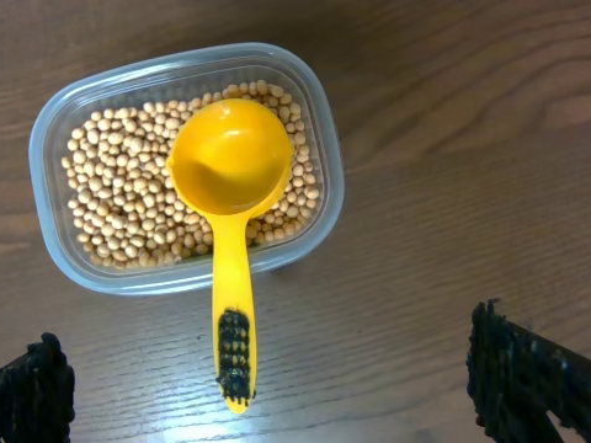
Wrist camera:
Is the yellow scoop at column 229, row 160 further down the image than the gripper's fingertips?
No.
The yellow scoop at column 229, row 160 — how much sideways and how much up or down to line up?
Left by 0.6 inches, up by 0.3 inches.
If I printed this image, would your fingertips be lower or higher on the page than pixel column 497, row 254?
Lower.
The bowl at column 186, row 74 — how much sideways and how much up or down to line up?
Left by 1.5 inches, up by 2.1 inches.
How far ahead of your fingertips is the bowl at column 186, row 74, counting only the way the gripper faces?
6.1 inches.
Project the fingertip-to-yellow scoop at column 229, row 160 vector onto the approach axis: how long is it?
5.7 inches.
